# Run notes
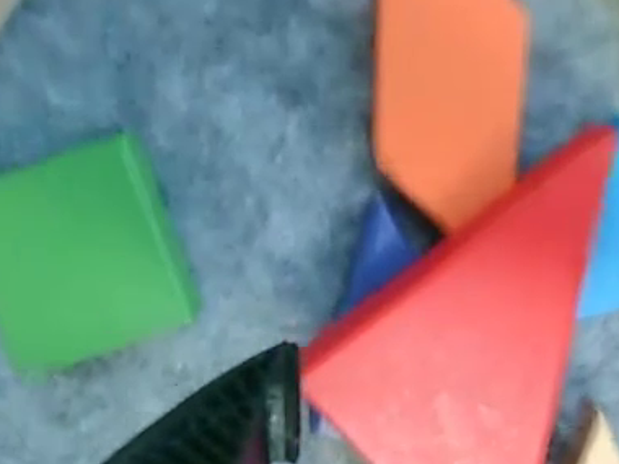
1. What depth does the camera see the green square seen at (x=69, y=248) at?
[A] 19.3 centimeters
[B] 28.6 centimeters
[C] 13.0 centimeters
[C] 13.0 centimeters
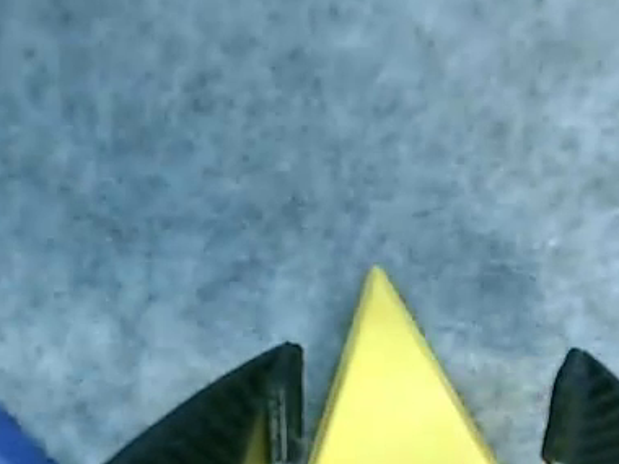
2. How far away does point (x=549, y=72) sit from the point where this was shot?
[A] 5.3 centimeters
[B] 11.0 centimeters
[B] 11.0 centimeters
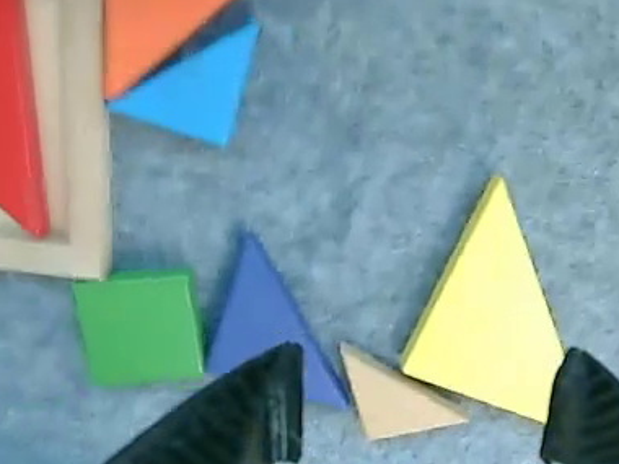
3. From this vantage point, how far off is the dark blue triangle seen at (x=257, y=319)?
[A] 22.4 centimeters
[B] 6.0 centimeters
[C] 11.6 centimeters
[A] 22.4 centimeters
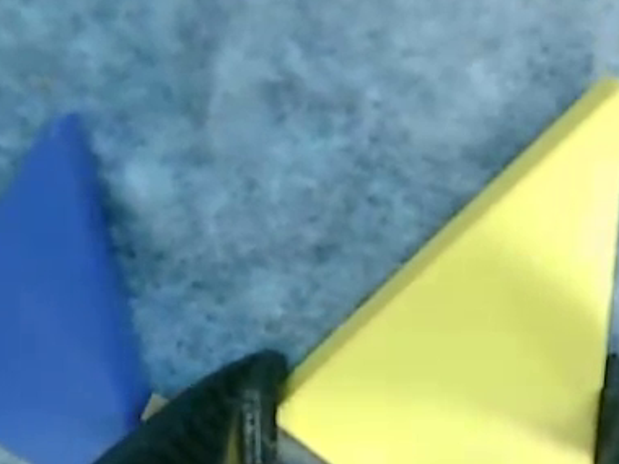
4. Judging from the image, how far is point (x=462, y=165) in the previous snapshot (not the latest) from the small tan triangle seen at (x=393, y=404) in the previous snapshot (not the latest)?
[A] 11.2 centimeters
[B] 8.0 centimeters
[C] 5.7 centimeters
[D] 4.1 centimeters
[B] 8.0 centimeters
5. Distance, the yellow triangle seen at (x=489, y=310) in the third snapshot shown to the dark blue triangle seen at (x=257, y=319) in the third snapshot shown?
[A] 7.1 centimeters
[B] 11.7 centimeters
[A] 7.1 centimeters
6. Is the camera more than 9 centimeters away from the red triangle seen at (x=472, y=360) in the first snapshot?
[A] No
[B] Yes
[B] Yes
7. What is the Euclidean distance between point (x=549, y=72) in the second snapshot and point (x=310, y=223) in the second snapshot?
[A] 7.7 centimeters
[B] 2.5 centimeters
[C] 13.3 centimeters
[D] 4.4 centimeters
[D] 4.4 centimeters
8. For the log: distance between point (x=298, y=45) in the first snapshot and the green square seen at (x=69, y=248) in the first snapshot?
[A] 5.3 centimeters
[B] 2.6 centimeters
[A] 5.3 centimeters
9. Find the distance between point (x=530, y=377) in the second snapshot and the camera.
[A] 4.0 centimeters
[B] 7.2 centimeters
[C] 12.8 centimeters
[C] 12.8 centimeters
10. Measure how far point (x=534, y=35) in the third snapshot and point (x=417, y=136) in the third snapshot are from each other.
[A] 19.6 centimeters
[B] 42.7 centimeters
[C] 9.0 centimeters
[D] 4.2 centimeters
[D] 4.2 centimeters
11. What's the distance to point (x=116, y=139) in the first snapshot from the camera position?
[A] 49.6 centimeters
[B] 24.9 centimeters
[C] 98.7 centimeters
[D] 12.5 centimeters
[D] 12.5 centimeters
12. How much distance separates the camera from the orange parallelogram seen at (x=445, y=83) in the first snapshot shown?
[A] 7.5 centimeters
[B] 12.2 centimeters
[B] 12.2 centimeters
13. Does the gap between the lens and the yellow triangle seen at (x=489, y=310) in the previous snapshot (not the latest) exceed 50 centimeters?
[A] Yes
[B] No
[B] No
